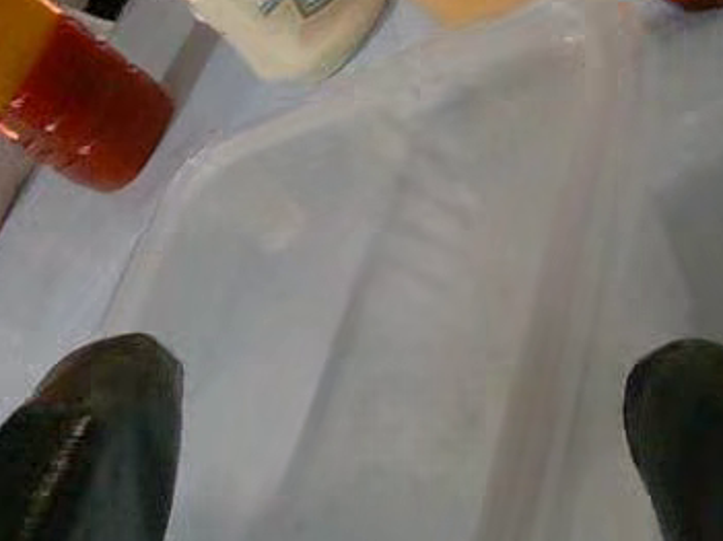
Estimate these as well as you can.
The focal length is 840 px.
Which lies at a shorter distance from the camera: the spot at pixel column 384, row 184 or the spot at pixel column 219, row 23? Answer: spot at pixel column 384, row 184
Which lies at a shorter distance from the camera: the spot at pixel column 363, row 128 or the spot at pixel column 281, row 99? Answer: spot at pixel column 363, row 128
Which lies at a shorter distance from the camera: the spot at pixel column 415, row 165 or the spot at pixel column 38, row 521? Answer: spot at pixel column 38, row 521
